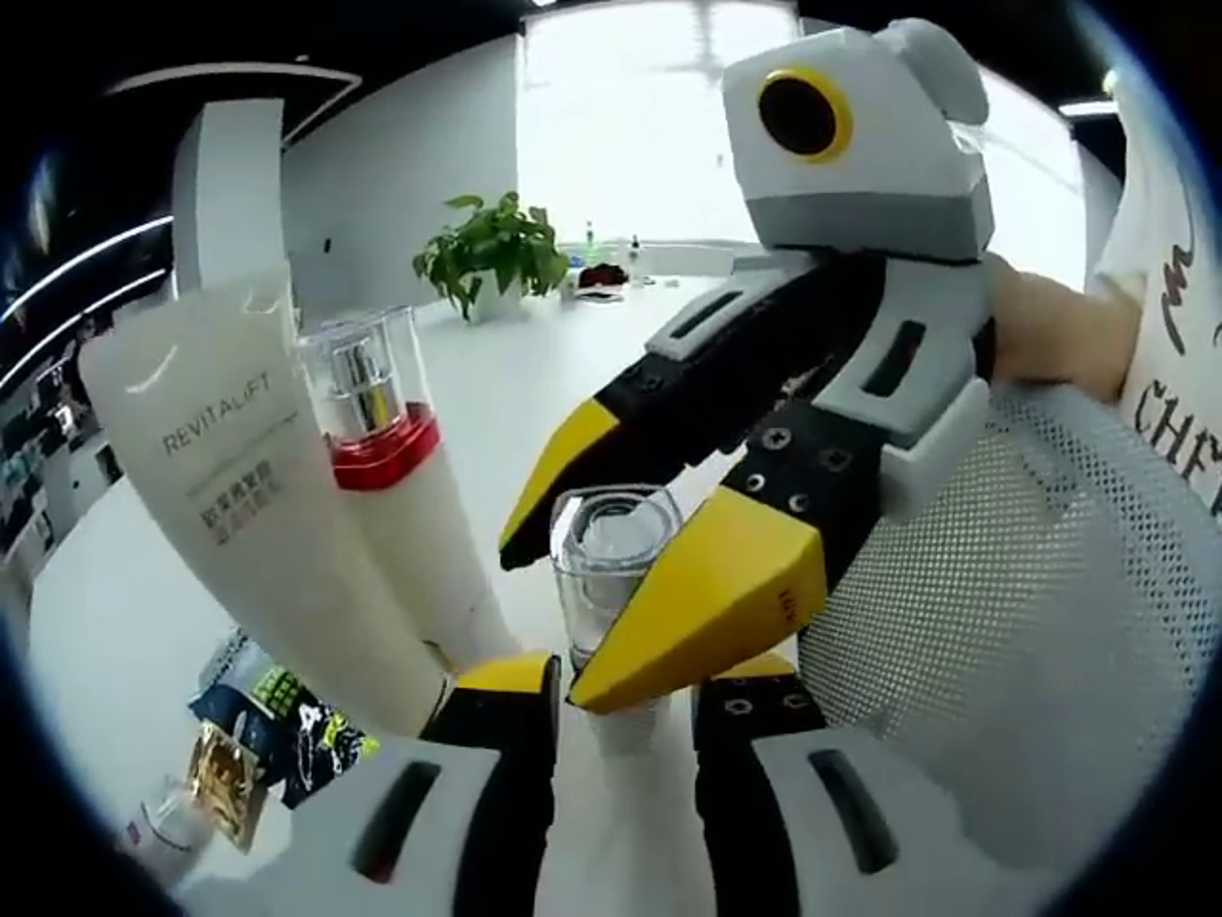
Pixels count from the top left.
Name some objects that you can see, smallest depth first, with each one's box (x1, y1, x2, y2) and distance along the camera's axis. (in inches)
white bottle with red collar: [300, 313, 519, 672]; 4.0 in
green potted plant: [412, 191, 567, 321]; 31.6 in

